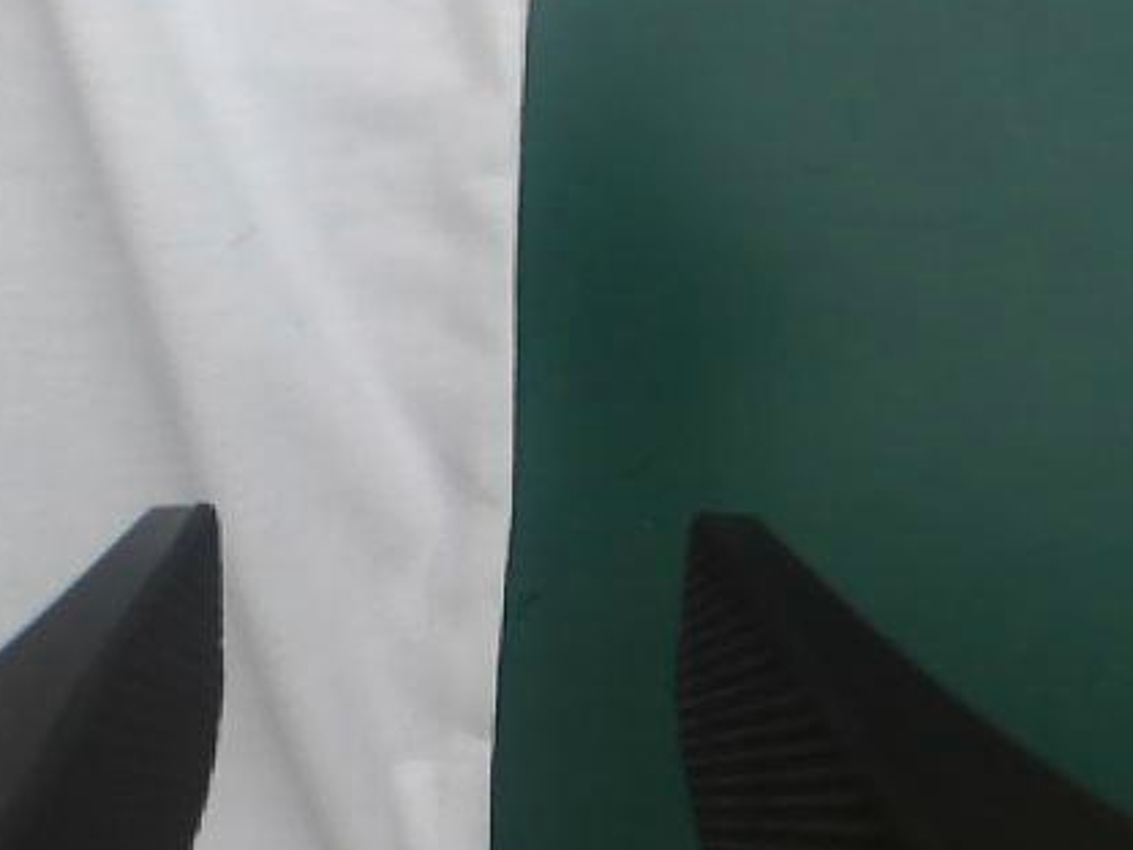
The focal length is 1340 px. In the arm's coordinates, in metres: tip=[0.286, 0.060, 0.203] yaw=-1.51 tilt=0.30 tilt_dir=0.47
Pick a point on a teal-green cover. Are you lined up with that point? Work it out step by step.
Teal-green cover: at (930, 72)
Where the gripper would land: (521, 376)
Gap right in the image ≈ 0.069 m
Gap up in the image ≈ 0.056 m
Image right, in the arm's axes = (cos(yaw), sin(yaw)) = (cos(-1.51), sin(-1.51)) = (0.061, -0.998)
Image up, in the arm's axes = (-sin(yaw), cos(yaw)) = (0.998, 0.061)
Move = gap right · image right + gap up · image up = 0.069 · (0.061, -0.998) + 0.056 · (0.998, 0.061) = (0.060, -0.065) m
New position = tip + move = (0.286, 0.060) + (0.060, -0.065) = (0.346, -0.005) m
Distance to move = √(0.060² + (-0.065)²) = 0.088 m
Lined up (within 0.02 m)? 0.088 ≥ 0.02, so no
